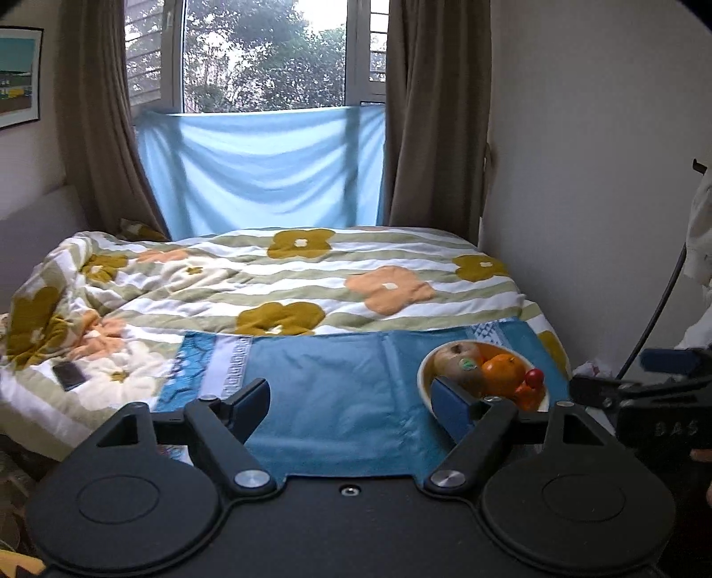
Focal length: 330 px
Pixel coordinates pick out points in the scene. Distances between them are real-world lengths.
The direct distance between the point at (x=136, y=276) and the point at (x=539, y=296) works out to 1597 millimeters.
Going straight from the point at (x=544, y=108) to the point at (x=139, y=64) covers 1968 millimeters.
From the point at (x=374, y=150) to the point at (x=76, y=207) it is 1637 millimeters.
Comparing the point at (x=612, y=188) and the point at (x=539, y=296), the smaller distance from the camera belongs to the point at (x=612, y=188).
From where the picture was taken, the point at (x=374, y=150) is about 1609 millimeters away.
